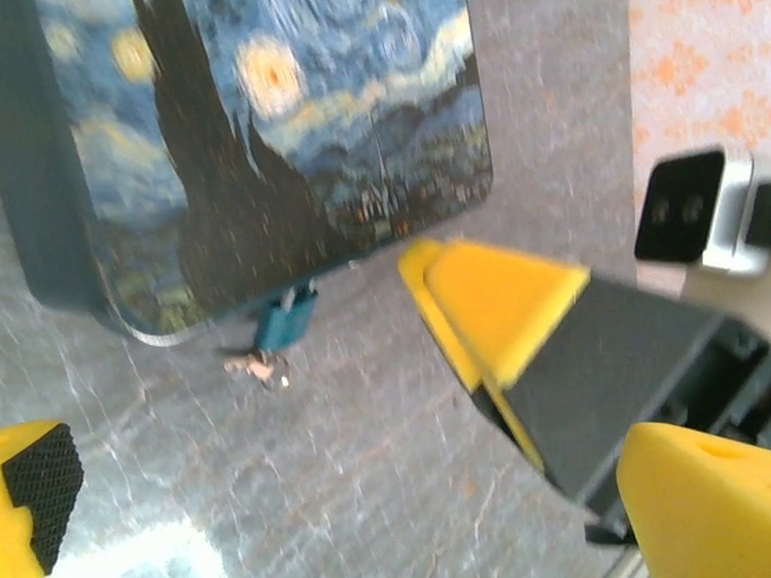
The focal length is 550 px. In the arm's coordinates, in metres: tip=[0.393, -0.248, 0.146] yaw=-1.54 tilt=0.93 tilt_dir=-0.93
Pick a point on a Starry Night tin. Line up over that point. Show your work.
Starry Night tin: pixel (225, 103)
Where the gripper would land: (66, 360)
Offset right in the image ~ 0.013 m
Offset up in the image ~ 0.075 m
Image right, in the arm's axes = (cos(yaw), sin(yaw)) = (cos(-1.54), sin(-1.54)) = (0.031, -1.000)
Image up, in the arm's axes = (-sin(yaw), cos(yaw)) = (1.000, 0.031)
Move = offset right * image right + offset up * image up = 0.013 * (0.031, -1.000) + 0.075 * (1.000, 0.031) = (0.075, -0.011) m
Target = tip + move = (0.393, -0.248) + (0.075, -0.011) = (0.468, -0.259) m
Distance to move = sqrt(0.075**2 + (-0.011)**2) = 0.076 m
Lined up to begin with (within 0.02 m)? 0.076 >= 0.02, so no
